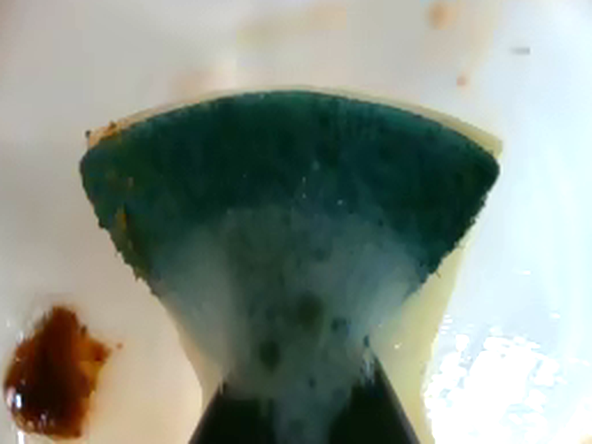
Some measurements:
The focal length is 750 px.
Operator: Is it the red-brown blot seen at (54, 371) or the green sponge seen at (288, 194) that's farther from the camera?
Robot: red-brown blot
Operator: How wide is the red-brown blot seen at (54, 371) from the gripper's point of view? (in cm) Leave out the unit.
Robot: 1.7
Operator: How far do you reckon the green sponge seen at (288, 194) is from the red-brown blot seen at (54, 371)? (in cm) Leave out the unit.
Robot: 9.4
